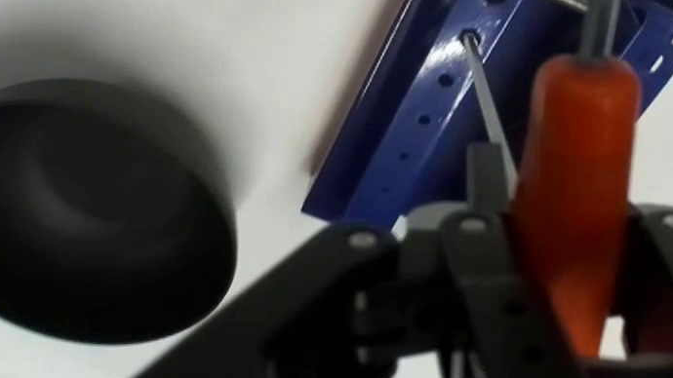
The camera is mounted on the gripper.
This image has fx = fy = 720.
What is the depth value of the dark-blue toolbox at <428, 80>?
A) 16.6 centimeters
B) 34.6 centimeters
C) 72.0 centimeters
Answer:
B) 34.6 centimeters
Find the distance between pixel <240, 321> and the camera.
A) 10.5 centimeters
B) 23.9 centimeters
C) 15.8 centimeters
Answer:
A) 10.5 centimeters
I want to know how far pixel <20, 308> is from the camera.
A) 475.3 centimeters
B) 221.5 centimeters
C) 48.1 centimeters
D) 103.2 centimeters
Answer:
C) 48.1 centimeters
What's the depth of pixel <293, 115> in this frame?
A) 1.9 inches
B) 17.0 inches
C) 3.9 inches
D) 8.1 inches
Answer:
B) 17.0 inches
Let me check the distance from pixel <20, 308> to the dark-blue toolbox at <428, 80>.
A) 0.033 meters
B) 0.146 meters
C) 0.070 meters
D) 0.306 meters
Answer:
D) 0.306 meters
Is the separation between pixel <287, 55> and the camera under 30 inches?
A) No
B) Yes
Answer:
B) Yes
